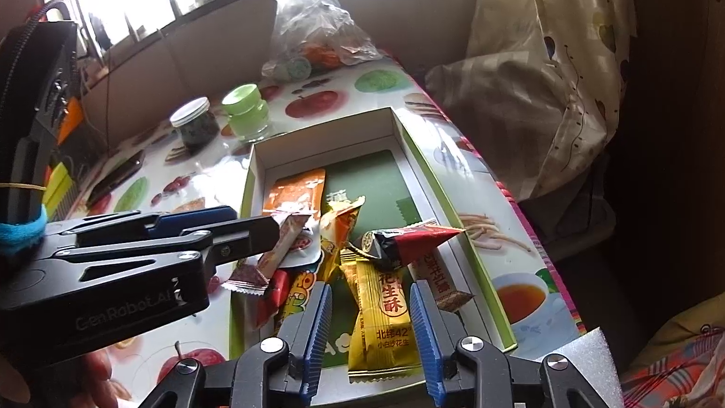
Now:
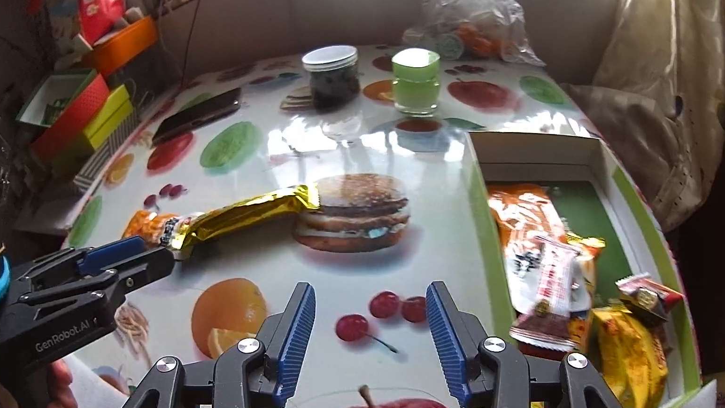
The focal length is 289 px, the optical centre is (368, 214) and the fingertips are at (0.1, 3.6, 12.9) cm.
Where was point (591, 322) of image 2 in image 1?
[319, 273]
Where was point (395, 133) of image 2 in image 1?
[230, 160]
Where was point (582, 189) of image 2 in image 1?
[379, 158]
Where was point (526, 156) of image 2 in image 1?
[319, 147]
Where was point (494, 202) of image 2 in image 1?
[272, 196]
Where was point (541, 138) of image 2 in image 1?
[326, 126]
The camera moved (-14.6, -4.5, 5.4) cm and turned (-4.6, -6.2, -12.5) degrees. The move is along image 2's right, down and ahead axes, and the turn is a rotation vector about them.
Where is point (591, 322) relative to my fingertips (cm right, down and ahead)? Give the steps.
Same point in image 1: (319, 273)
Lens distortion: too large to triangulate
Depth by eye ≈ 12.5 cm
Right of the camera ≈ 13.3 cm
Down from the camera ≈ 6.4 cm
Offset = (right, down, depth) − fingertips = (13.3, 6.4, 12.5) − (0.1, 3.6, 12.9) = (13.2, 2.8, -0.4) cm
Would the fingertips close on that exact spot? no
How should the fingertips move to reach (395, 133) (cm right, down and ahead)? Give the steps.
Same point in image 1: (230, 160)
Lens distortion: too large to triangulate
Depth by eye ≈ 29.2 cm
Right of the camera ≈ 2.8 cm
Down from the camera ≈ -8.4 cm
Offset = (right, down, depth) − fingertips = (2.8, -8.4, 29.2) − (0.1, 3.6, 12.9) = (2.7, -12.0, 16.3) cm
Would the fingertips close on that exact spot? no
